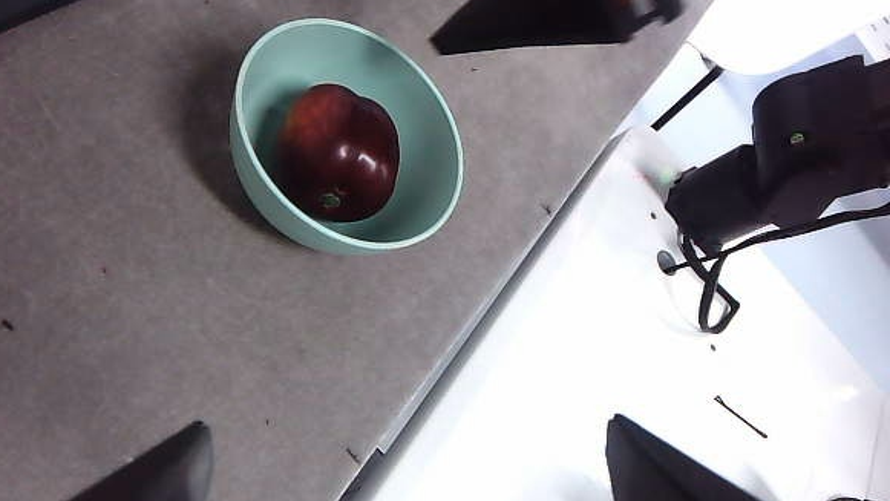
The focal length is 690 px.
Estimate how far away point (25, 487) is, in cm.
26.3
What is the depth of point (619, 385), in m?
0.449
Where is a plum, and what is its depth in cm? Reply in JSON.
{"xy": [342, 152], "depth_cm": 32.1}
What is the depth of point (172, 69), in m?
0.351
